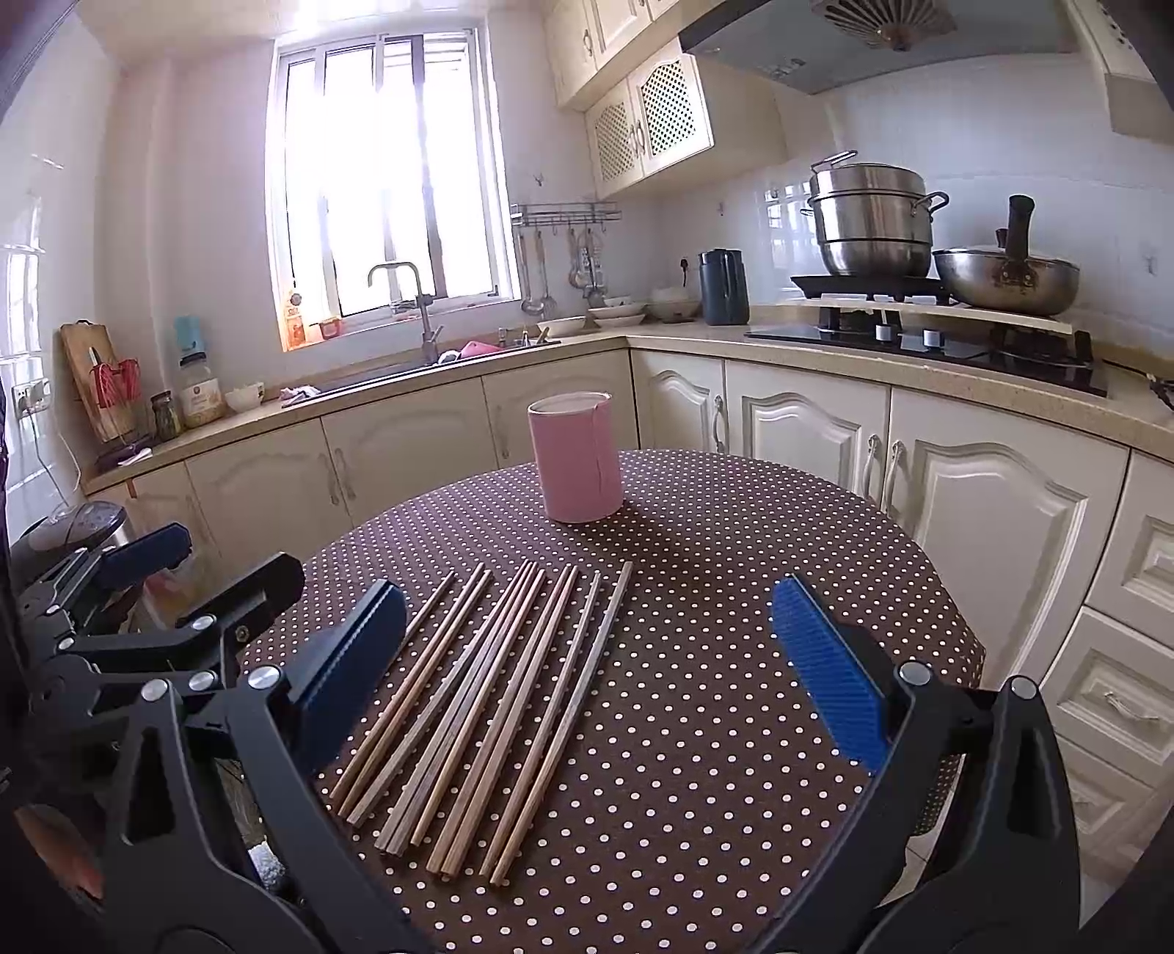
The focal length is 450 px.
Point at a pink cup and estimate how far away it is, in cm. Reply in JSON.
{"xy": [577, 455], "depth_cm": 41.9}
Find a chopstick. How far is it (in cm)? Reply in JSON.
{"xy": [552, 756], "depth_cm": 18.8}
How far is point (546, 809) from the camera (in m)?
0.162
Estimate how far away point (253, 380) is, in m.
1.309
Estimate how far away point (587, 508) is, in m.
0.437
